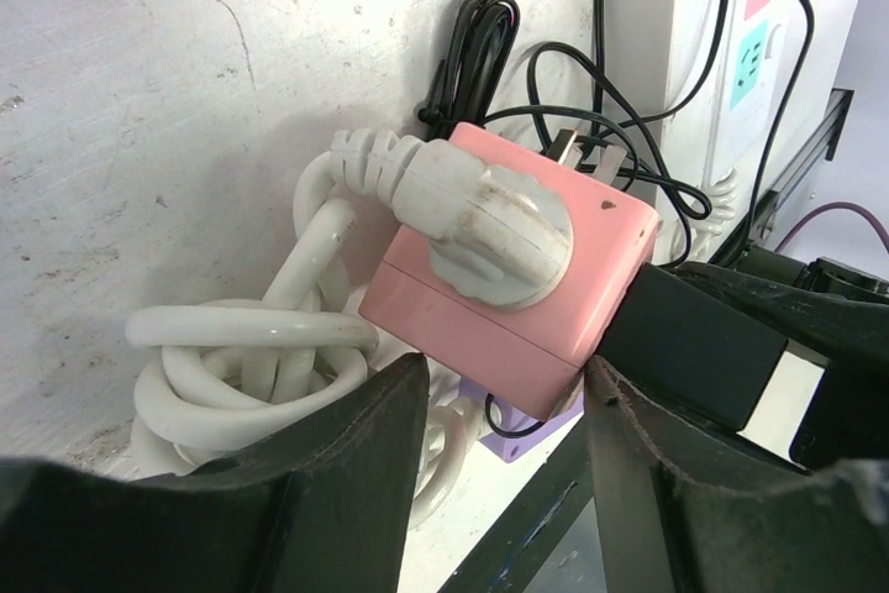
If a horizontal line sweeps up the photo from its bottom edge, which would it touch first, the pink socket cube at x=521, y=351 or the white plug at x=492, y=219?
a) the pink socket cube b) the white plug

a

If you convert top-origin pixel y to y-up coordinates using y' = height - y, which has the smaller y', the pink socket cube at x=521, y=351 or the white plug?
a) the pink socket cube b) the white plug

a

